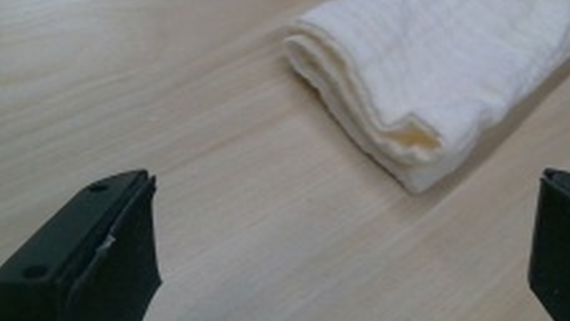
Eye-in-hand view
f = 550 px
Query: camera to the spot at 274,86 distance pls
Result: about 0.192 m
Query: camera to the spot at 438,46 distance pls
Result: about 0.207 m
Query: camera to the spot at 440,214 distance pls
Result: about 0.175 m
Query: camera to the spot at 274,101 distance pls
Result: about 0.188 m
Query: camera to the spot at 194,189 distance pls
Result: about 0.159 m
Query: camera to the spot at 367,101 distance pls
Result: about 0.180 m
